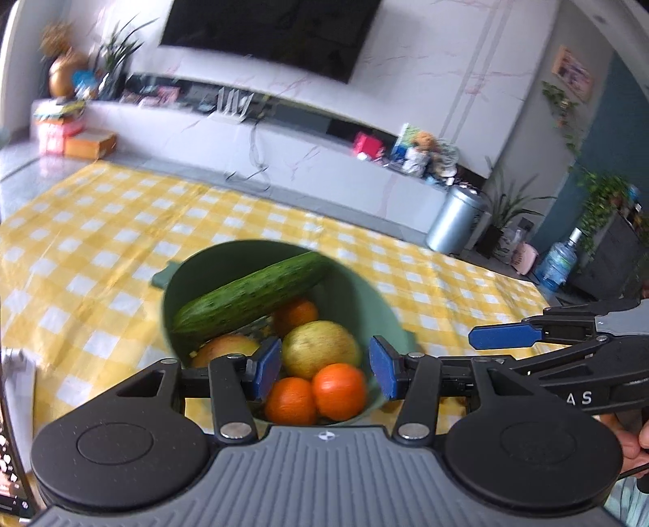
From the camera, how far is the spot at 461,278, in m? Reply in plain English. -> The spot at 461,278 appears at a camera distance of 0.583 m.
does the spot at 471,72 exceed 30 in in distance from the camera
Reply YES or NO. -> YES
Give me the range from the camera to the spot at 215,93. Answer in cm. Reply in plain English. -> The depth of the spot at 215,93 is 157.5 cm.
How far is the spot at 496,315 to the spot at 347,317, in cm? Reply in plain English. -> A string stretched from the spot at 496,315 to the spot at 347,317 would measure 36.1 cm.
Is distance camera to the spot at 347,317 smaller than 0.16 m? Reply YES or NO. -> NO
